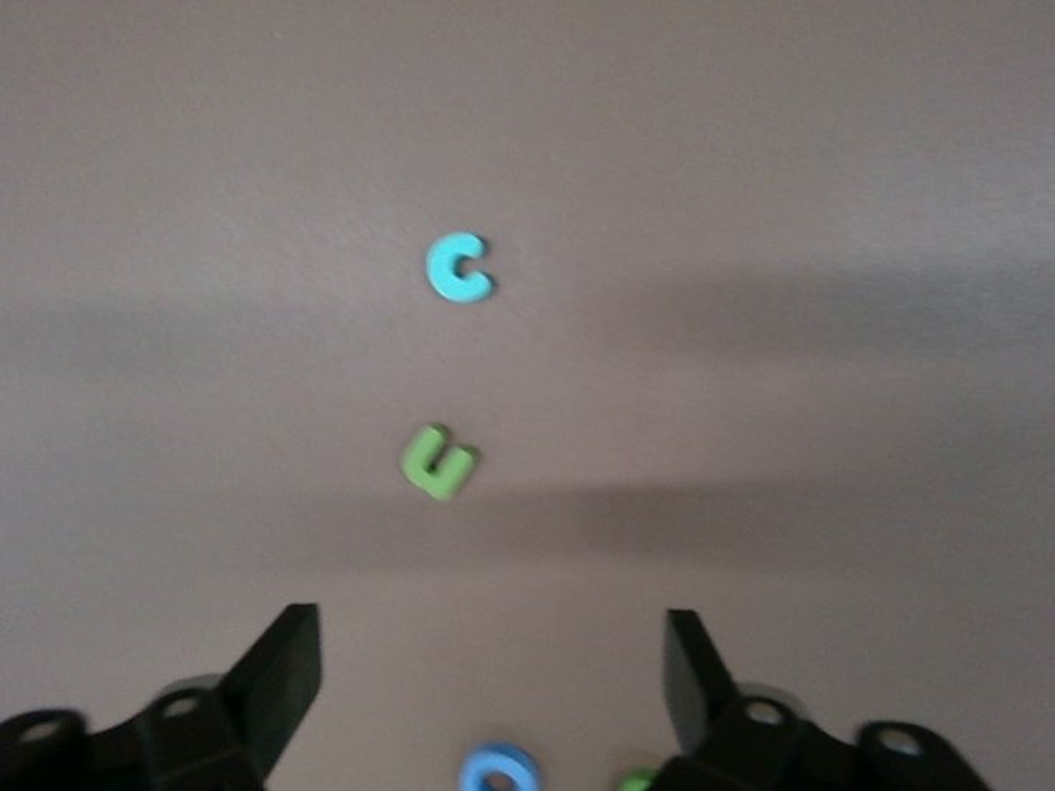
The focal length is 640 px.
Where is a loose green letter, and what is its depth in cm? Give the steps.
Location: (440, 463)
Opposite edges: (409, 441), (465, 482)
Size in the image = √((465 - 409)² + (482 - 441)²) = 69 px
Real size ≈ 2.8 cm
Depth = focal length × real size / size in the image = 640 × 2.8 / 69 = 26.0 cm
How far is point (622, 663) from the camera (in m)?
0.267
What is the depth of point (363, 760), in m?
0.288
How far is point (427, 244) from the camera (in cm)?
24.8
